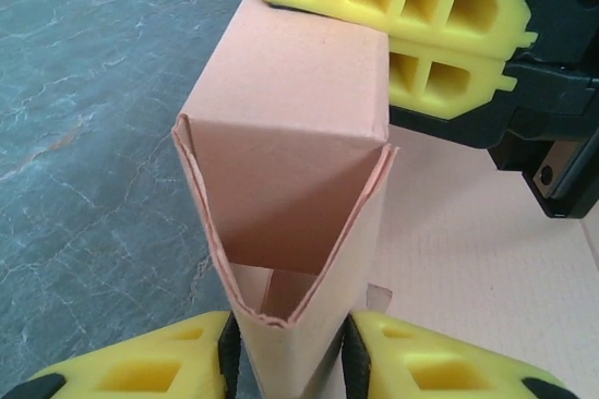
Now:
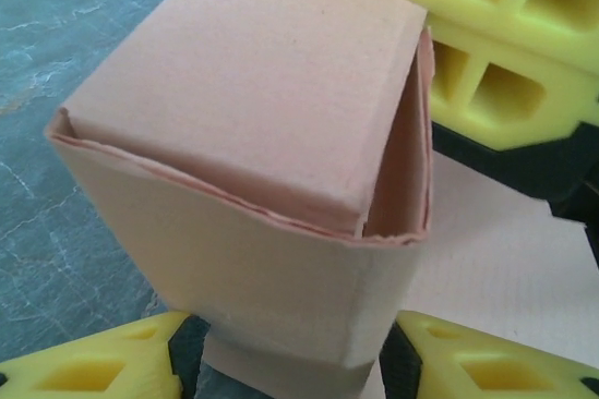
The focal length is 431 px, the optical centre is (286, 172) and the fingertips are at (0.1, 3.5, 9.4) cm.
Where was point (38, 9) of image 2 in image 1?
[74, 65]
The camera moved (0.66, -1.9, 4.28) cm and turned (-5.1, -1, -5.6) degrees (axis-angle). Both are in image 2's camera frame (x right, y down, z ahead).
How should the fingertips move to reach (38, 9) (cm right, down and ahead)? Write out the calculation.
Match in image 1: (74, 65)
Lens distortion: small
Corrected for the turn = (74, 65) rotated by (5.1, 1, 5.6) degrees = (91, 4)
Disparity in x = 91 - 38 = 53 px
Pixels from centre = 91 - 286 = -195 px
Depth = (focal length * move right - pixels from centre * move ahead) / disparity = (431 * 0.66 - (-195) * 4.28) / 53 = (284.46 - (-834.6)) / 53 = 1119.06 / 53 = 21.1 cm
Right of the camera ≈ -12.3 cm
Down from the camera ≈ -8.1 cm
From the fingertips = (right, down, depth) - fingertips = (-12.3, -8.1, 21.1) - (0.1, 3.5, 9.4) = (-12.4, -11.6, 11.7) cm
Would the fingertips close on that exact spot? no
